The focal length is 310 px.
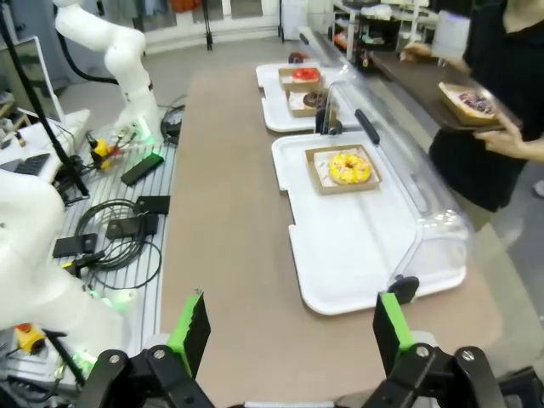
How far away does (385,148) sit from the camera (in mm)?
442

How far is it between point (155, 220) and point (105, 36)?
0.594 meters

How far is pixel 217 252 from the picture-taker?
56.0 cm

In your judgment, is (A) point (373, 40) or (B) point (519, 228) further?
(A) point (373, 40)

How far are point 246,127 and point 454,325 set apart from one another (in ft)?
2.296

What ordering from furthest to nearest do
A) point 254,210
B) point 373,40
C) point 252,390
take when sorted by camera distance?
point 373,40 > point 254,210 > point 252,390

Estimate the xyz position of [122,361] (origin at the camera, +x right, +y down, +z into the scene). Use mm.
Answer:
(-50, 50, 86)

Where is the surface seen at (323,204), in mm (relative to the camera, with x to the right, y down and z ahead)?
(103, -13, 619)

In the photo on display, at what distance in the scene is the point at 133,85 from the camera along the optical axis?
3.022ft

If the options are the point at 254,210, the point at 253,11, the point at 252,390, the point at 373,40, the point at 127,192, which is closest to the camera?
the point at 252,390

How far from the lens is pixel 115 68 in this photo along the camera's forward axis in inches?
32.39

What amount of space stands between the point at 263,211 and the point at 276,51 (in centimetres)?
357.0

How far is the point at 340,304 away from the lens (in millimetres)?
459

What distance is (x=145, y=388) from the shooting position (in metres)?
0.090

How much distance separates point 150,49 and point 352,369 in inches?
183.51

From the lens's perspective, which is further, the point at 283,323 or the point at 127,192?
the point at 127,192

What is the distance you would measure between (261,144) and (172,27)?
3.988 metres

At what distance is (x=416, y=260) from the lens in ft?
1.290

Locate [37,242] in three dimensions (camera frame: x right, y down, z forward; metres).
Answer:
(-0.334, 0.045, 0.346)

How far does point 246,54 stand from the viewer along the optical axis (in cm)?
347.9

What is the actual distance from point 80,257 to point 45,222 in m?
0.414

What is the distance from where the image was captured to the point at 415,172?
40.9 centimetres

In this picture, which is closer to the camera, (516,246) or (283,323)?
(283,323)
